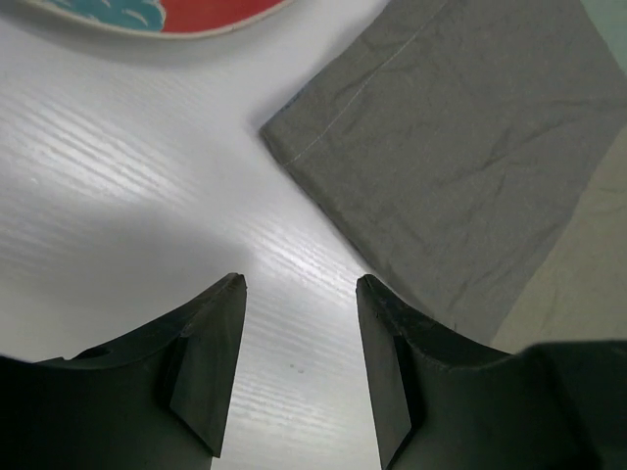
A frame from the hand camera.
the plate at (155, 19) distance from fingertips (mm) = 123
end effector to the grey cloth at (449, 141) axial (mm) = 125
the grey cloth sideways distance from gripper (mm) = 93 to the right
